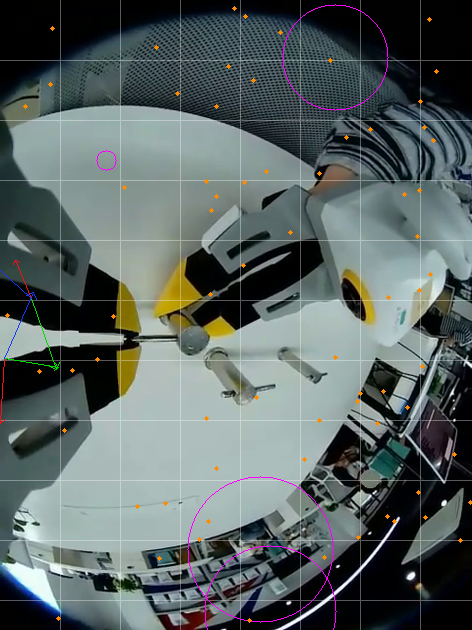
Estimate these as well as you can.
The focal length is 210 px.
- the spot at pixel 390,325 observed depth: 2.6 inches.
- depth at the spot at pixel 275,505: 25.4 inches.
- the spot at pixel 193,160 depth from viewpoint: 5.2 inches.
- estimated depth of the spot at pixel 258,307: 5.7 inches.
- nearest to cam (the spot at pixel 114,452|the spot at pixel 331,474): The spot at pixel 114,452.
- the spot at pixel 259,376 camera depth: 10.0 inches.
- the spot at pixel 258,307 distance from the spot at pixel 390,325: 3.6 inches.
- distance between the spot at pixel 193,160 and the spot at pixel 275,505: 42.1 inches.
